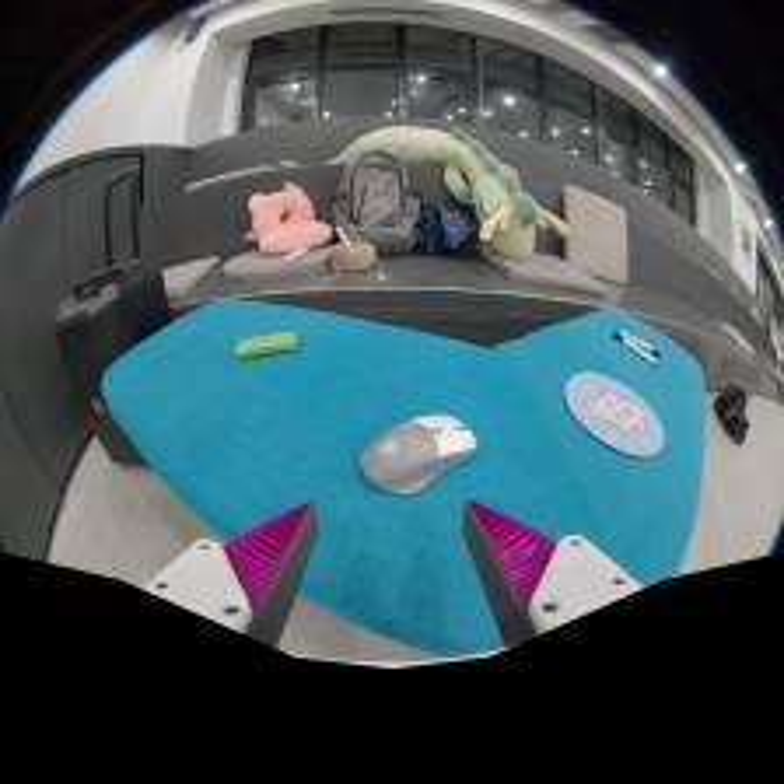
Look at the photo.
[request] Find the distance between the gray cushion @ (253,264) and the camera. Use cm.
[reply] about 90.2 centimetres
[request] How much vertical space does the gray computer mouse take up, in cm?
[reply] about 3.7 centimetres
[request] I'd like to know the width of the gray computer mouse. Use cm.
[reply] about 5.9 centimetres
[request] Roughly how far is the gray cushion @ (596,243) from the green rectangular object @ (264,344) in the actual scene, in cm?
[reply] about 157.9 centimetres
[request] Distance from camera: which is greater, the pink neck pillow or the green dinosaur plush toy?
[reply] the pink neck pillow
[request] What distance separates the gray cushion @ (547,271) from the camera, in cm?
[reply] about 98.4 centimetres
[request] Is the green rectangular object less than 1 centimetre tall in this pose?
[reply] no
